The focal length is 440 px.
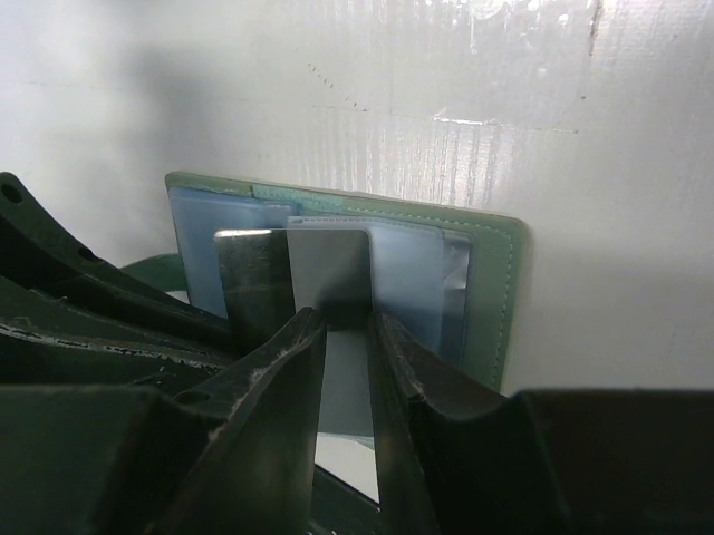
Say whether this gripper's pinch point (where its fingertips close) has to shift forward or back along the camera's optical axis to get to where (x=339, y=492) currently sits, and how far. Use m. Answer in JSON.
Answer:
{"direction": "forward", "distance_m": 0.065}

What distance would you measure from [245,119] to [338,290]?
0.071 metres

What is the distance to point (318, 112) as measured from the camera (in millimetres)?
139

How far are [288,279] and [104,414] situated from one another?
122 mm

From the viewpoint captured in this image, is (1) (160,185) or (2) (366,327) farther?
(1) (160,185)

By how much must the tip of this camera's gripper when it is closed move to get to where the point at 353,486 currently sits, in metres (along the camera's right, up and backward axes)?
(0.002, -0.086, -0.056)

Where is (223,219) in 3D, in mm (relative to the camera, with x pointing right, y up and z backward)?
(-52, 18, -175)

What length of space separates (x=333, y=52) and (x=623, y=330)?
11.0 cm

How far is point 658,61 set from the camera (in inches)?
3.42

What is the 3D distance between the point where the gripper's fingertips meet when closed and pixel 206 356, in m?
0.050

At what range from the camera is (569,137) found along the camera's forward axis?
0.101 metres

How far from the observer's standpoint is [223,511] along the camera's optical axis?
4.7 centimetres

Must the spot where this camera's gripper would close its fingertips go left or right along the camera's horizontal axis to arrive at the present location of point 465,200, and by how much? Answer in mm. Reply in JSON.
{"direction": "right", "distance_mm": 33}

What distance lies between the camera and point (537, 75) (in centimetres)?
10.0

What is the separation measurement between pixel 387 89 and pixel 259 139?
0.057 meters

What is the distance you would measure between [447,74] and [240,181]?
93 millimetres

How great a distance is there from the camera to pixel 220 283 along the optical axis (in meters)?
0.192

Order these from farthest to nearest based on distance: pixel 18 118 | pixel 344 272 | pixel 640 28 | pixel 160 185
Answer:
pixel 18 118
pixel 160 185
pixel 344 272
pixel 640 28

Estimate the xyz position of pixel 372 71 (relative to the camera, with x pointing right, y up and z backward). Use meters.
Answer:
(0.005, 0.055, -0.124)

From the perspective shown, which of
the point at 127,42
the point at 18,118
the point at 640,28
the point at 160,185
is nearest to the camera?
the point at 640,28

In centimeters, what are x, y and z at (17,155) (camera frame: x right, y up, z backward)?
(-23.3, 7.5, -30.0)

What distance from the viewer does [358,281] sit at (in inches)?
5.62

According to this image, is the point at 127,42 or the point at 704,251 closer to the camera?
the point at 704,251

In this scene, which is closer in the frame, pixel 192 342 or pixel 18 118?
pixel 192 342

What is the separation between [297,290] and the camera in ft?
0.494

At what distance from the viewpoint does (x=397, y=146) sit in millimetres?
127

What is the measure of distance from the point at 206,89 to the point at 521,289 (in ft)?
0.438
